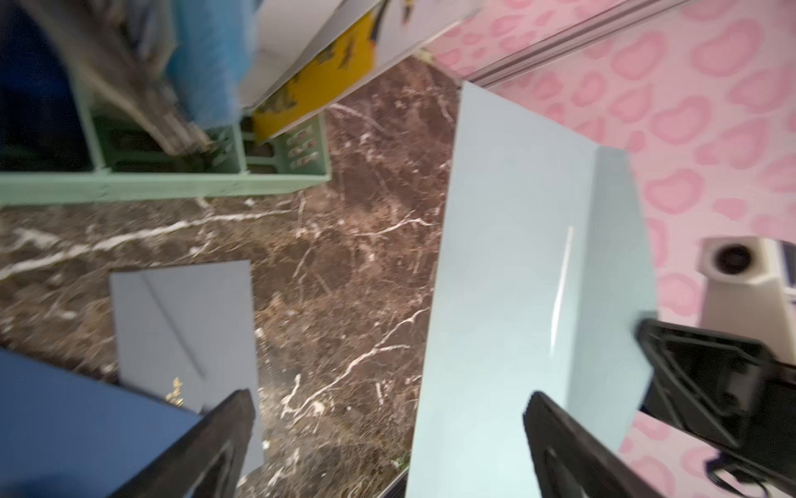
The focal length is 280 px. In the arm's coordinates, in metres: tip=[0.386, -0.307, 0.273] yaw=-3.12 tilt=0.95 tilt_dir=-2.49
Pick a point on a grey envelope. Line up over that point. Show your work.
Grey envelope: at (183, 313)
Spot straight below the gripper: (188, 311)
Offset right in the picture ≈ -0.004 m
Offset up in the picture ≈ -0.001 m
Picture right, in the arm's axes = (cos(yaw), sin(yaw)) = (cos(-3.12), sin(-3.12)) = (-1.000, -0.022)
Picture up, in the arm's axes = (-sin(yaw), cos(yaw)) = (0.022, -1.000)
Move = offset right × picture right + offset up × picture up = -0.004 × (-1.000, -0.022) + (-0.001) × (0.022, -1.000) = (0.004, 0.001) m
Goal = tip + move = (0.386, -0.307) + (0.004, 0.001) = (0.390, -0.306) m
Distance to move = √(0.004² + 0.001²) = 0.004 m
Lined up before moving (within 0.02 m)? 0.004 < 0.02, so yes
